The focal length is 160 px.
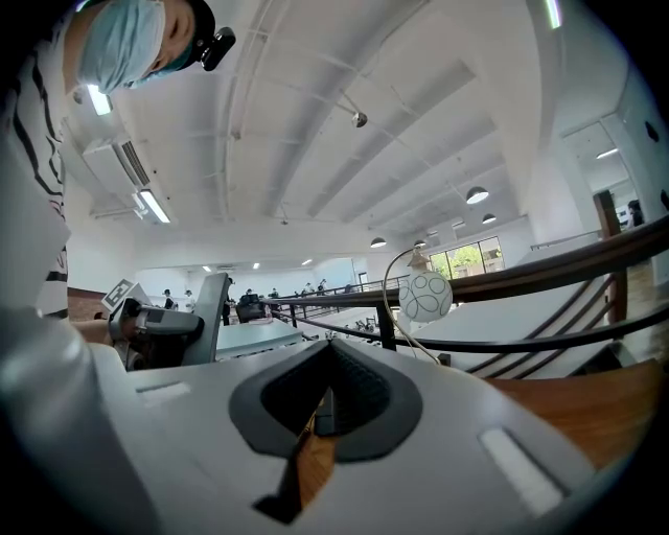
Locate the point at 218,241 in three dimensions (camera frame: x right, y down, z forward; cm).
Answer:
(-329.4, -69.2, 406.9)

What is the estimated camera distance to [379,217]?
5765mm

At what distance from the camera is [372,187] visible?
14.371ft

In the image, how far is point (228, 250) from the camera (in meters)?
4.162

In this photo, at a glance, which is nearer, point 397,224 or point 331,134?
point 331,134

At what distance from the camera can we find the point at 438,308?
307mm

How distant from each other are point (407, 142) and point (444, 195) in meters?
2.659

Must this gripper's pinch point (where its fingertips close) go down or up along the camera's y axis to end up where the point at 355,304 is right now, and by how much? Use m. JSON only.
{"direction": "down", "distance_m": 0.166}

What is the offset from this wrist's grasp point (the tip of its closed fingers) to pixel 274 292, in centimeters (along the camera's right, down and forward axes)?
(-192.2, 85.1, 506.0)

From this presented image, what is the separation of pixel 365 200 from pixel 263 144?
3508 mm

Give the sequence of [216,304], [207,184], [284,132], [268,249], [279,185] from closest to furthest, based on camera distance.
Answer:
1. [216,304]
2. [284,132]
3. [207,184]
4. [279,185]
5. [268,249]

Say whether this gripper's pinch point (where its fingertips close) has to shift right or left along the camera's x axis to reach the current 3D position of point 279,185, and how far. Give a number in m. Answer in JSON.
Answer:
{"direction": "left", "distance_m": 1.306}

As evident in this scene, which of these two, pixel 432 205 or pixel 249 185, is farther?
pixel 432 205

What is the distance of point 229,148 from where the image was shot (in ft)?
6.614

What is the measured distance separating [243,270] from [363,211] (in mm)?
4519

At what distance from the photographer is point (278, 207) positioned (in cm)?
434.1

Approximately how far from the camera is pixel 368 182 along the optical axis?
4096mm

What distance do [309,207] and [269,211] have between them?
1.315 metres

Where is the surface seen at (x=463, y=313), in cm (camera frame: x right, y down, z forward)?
(151.6, 55.8, 146.8)

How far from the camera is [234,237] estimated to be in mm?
4267

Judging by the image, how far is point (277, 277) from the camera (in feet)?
17.452

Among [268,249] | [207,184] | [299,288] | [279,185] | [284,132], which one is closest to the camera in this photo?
[284,132]

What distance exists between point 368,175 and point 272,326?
4.103 metres

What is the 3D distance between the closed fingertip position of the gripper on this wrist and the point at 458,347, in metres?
0.615

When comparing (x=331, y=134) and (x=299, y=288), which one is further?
(x=299, y=288)

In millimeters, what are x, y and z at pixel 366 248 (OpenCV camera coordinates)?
(1337, -660, 5943)

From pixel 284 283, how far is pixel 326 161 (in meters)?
3.988
